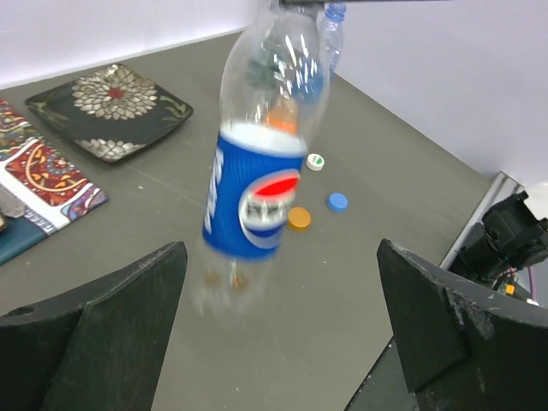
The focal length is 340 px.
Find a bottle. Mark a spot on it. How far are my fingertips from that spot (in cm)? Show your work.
Where the fingertips would meet: at (280, 249), depth ≈ 14.9 cm
Bottle: at (272, 107), depth ≈ 18.0 cm
Ahead = object depth - fingertip depth = 18.0 - 14.9 = 3.1 cm
Right of the fingertips ≈ -0.4 cm
Down from the fingertips ≈ -7.2 cm
Total distance = √(ahead² + right² + down²) = √(3.1² + (-0.4)² + (-7.2)²) = 7.8 cm
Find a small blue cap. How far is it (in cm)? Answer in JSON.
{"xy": [337, 203], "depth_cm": 56.2}
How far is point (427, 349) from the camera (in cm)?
9.9
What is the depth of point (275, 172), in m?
0.196
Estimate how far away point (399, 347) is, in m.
0.123
